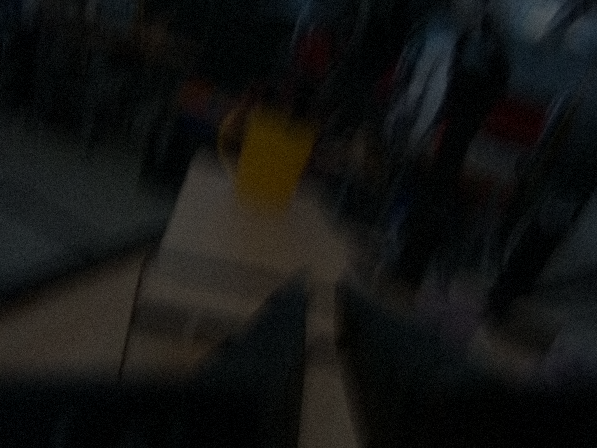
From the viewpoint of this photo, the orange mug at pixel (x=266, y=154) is 0.5 m away.
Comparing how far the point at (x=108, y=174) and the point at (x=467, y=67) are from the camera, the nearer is the point at (x=467, y=67).
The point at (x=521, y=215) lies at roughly 3.2 m from the camera.
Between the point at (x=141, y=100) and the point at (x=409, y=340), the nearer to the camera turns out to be the point at (x=409, y=340).
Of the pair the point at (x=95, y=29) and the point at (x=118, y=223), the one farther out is the point at (x=95, y=29).
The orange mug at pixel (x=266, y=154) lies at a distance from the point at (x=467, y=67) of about 0.4 m.
